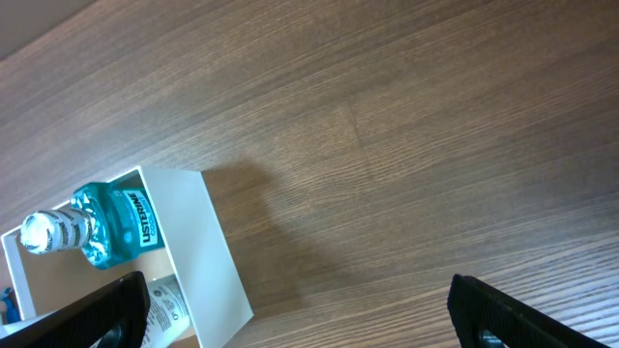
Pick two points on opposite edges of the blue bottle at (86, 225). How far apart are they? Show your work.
Real span ≈ 6.9 cm
Edge pixels: (74, 192), (102, 269)
Apparent span = √((102 − 74)² + (269 − 192)²) = 82 px
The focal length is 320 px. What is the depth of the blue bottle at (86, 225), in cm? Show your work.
Distance from the camera = focal length × real span ÷ apparent span = 320 × 6.9 ÷ 82 = 26.9 cm
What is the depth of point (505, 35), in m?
0.319
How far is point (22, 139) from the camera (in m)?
0.457
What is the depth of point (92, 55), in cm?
43.6
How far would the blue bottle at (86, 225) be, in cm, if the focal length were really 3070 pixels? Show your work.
Distance from the camera = focal length × real span ÷ apparent span = 3070 × 6.9 ÷ 82 = 258.3 cm
